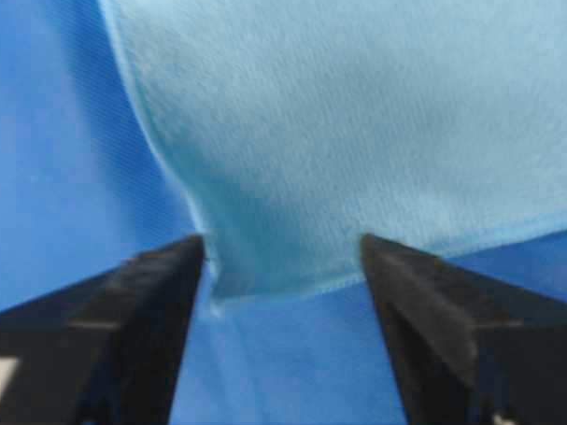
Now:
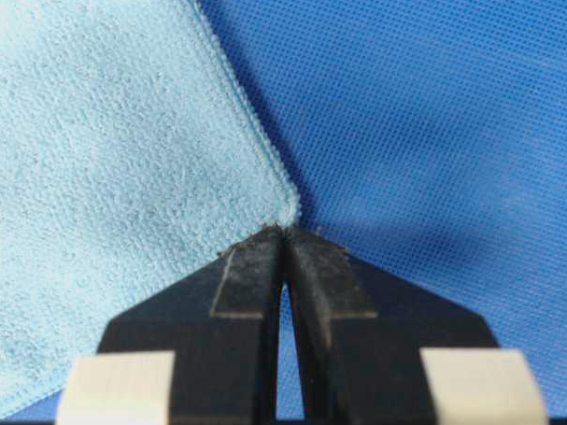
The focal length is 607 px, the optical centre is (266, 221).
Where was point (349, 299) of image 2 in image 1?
on the gripper
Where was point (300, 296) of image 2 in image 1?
on the gripper
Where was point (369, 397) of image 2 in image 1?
on the gripper
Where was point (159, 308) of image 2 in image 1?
on the gripper
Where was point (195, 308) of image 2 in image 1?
on the gripper
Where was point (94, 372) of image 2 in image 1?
on the gripper
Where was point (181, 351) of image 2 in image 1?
on the gripper
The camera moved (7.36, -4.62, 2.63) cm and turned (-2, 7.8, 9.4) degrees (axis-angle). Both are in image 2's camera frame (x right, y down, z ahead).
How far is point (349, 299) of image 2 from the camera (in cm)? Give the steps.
In image 1: it moves with the camera, so can't triangulate
Depth by eye ≈ 10.0 cm
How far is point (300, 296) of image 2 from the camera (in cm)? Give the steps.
In image 1: it moves with the camera, so can't triangulate
Depth by eye ≈ 12.5 cm
